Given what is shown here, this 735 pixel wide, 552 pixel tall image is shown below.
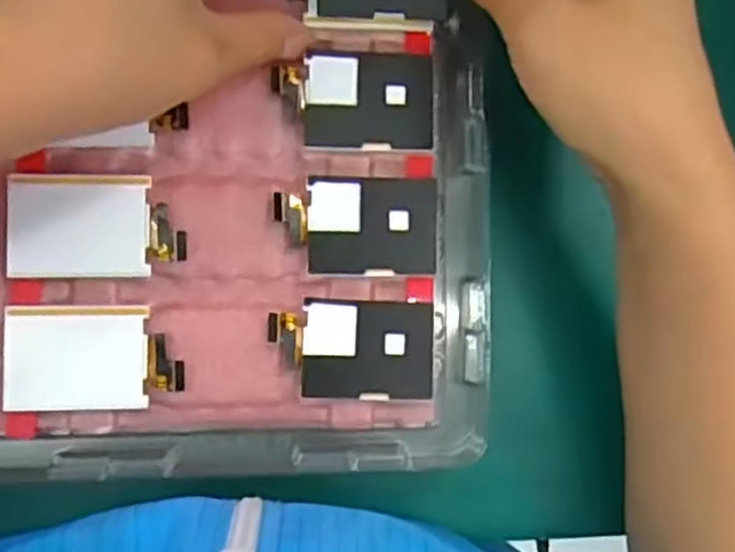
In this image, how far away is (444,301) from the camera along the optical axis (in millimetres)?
288

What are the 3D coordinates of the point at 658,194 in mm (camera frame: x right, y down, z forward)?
(87, -24, 228)

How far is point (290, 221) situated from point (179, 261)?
0.133 feet

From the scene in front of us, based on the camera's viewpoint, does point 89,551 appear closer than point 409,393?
Yes

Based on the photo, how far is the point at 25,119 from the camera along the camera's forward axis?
0.21 meters

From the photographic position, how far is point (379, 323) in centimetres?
26.9

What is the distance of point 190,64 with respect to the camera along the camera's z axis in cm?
22.3

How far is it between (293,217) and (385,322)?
1.92 inches

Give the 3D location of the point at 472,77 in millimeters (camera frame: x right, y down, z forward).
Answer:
(39, -73, 282)

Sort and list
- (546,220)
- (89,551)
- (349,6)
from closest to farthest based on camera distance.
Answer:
(89,551), (349,6), (546,220)

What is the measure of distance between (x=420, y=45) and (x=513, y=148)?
0.07 m

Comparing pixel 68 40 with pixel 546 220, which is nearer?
pixel 68 40

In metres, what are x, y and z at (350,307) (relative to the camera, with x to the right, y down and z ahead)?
(-0.006, 0.011, 0.269)

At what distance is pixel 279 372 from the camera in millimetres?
268

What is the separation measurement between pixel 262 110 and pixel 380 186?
0.05 meters

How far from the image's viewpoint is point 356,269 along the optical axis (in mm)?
269

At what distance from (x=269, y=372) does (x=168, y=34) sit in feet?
0.38

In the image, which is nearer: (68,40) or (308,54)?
(68,40)

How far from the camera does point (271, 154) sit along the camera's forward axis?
0.895 ft

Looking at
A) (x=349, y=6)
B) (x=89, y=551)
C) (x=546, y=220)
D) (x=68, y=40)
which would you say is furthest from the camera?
(x=546, y=220)

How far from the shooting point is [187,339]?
265 mm

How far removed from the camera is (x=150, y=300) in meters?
0.26

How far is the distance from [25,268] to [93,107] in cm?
7.3
